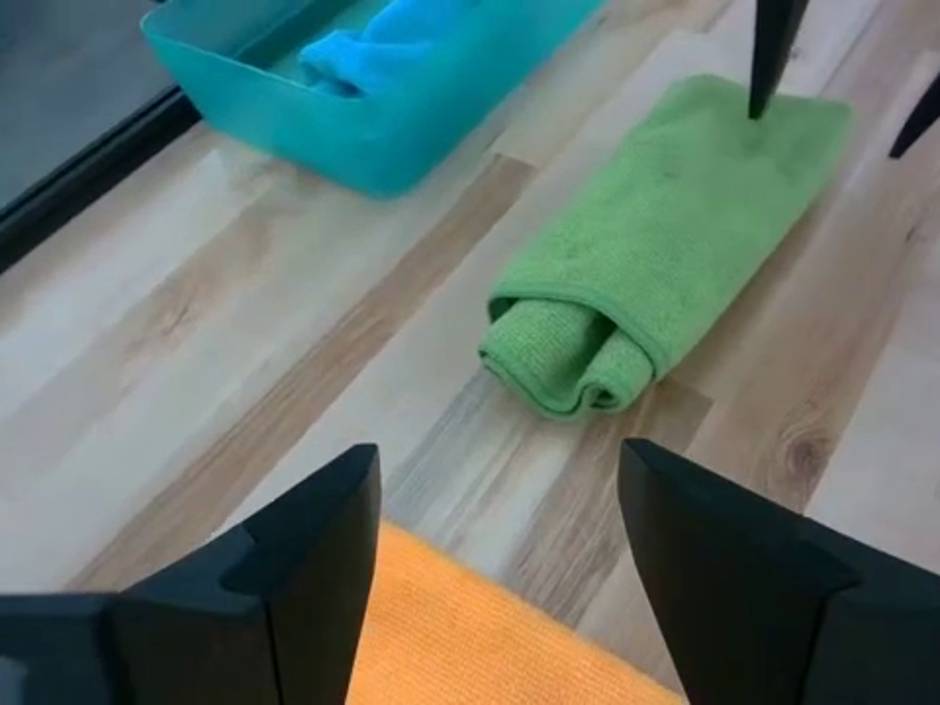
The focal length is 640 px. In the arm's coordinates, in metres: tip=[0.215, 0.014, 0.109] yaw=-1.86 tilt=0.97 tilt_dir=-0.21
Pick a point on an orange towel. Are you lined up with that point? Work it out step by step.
Orange towel: at (463, 647)
Going straight down, the gripper lands at: (510, 622)
Gap right in the image: about -0.015 m
Gap up in the image: about -0.006 m
Image right, in the arm's axes = (cos(yaw), sin(yaw)) = (cos(-1.86), sin(-1.86)) = (-0.285, -0.958)
Image up, in the arm's axes = (-sin(yaw), cos(yaw)) = (0.958, -0.285)
Move = gap right * image right + gap up * image up = -0.015 * (-0.285, -0.958) + (-0.006) * (0.958, -0.285) = (-0.001, 0.016) m
New position = tip + move = (0.215, 0.014) + (-0.001, 0.016) = (0.214, 0.030) m
Length of the move = sqrt((-0.001)^2 + 0.016^2) = 0.016 m
Lined up (within 0.02 m)? 0.016 < 0.02, so yes
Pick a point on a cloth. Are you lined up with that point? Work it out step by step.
Cloth: at (355, 61)
Going straight down, the gripper lands at: (510, 622)
Gap right in the image: about -0.058 m
Gap up in the image: about 0.255 m
Image right, in the arm's axes = (cos(yaw), sin(yaw)) = (cos(-1.86), sin(-1.86)) = (-0.285, -0.958)
Image up, in the arm's axes = (-sin(yaw), cos(yaw)) = (0.958, -0.285)
Move = gap right * image right + gap up * image up = -0.058 * (-0.285, -0.958) + 0.255 * (0.958, -0.285) = (0.261, -0.017) m
New position = tip + move = (0.215, 0.014) + (0.261, -0.017) = (0.476, -0.003) m
Length of the move = sqrt(0.261^2 + (-0.017)^2) = 0.262 m
Lined up (within 0.02 m)? 0.262 >= 0.02, so no
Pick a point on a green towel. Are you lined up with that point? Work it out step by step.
Green towel: at (623, 281)
Going straight down, the gripper lands at: (510, 622)
Gap right in the image: about 0.051 m
Gap up in the image: about 0.112 m
Image right, in the arm's axes = (cos(yaw), sin(yaw)) = (cos(-1.86), sin(-1.86)) = (-0.285, -0.958)
Image up, in the arm's axes = (-sin(yaw), cos(yaw)) = (0.958, -0.285)
Move = gap right * image right + gap up * image up = 0.051 * (-0.285, -0.958) + 0.112 * (0.958, -0.285) = (0.093, -0.081) m
New position = tip + move = (0.215, 0.014) + (0.093, -0.081) = (0.308, -0.067) m
Length of the move = sqrt(0.093^2 + (-0.081)^2) = 0.123 m
Lined up (within 0.02 m)? 0.123 >= 0.02, so no
